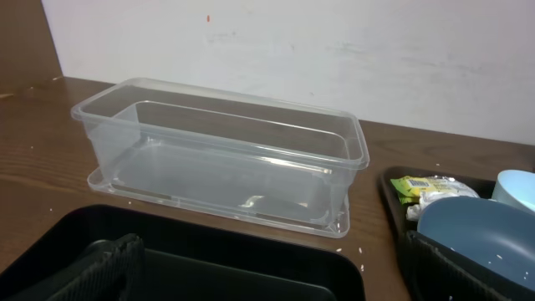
is the small light-blue cup left of the jaws
Answer: no
